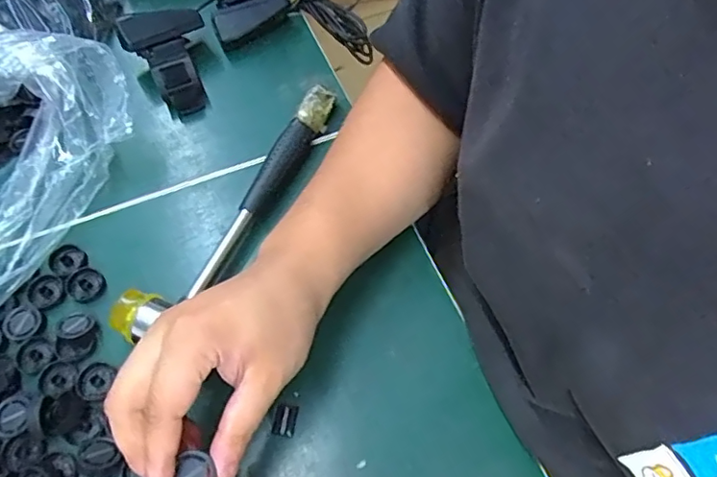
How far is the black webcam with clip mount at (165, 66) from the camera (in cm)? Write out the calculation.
Opposite edges: (178, 9), (179, 118)
Physical size ≈ 9.6 cm
Size in the image = √((179 − 178)² + (118 − 9)²) = 109 px
Focal length ≈ 560 px
Depth = focal length × physical size ÷ size in the image = 560 × 9.6 ÷ 109 = 49.3 cm
